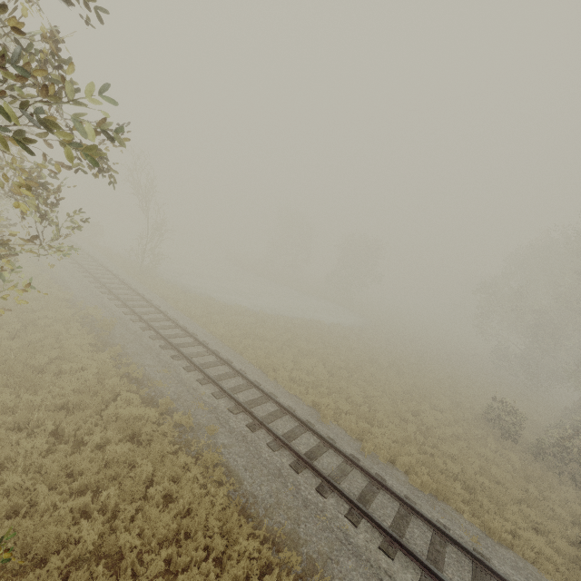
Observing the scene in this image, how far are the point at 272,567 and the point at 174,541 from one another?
7.47 ft

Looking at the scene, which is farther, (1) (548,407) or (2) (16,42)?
(1) (548,407)

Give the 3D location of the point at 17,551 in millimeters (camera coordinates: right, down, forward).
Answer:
(-5007, 4790, 5332)

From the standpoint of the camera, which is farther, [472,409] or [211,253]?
[211,253]

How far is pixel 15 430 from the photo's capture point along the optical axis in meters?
7.38

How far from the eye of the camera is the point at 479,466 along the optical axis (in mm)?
13172

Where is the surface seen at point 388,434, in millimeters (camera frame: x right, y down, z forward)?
(4413, 6447, 13016)

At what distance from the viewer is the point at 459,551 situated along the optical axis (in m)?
7.92

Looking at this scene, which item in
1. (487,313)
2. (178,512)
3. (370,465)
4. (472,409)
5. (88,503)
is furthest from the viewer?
(487,313)

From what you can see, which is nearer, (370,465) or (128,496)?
(128,496)

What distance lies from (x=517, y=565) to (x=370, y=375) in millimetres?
10969

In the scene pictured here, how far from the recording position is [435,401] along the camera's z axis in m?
18.0

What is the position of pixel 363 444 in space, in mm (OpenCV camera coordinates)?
(2759, 5810, 10969)

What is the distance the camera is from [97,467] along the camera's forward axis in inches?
290

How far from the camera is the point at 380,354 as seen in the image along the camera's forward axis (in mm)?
25219

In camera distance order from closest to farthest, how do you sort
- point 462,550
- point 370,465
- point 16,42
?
point 16,42 < point 462,550 < point 370,465

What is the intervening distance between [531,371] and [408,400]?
19748 millimetres

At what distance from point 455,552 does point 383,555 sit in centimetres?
238

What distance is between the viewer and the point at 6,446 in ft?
23.1

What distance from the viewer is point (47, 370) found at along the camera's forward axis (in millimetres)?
10164

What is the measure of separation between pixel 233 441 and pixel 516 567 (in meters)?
8.78

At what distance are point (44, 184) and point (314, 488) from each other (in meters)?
9.79
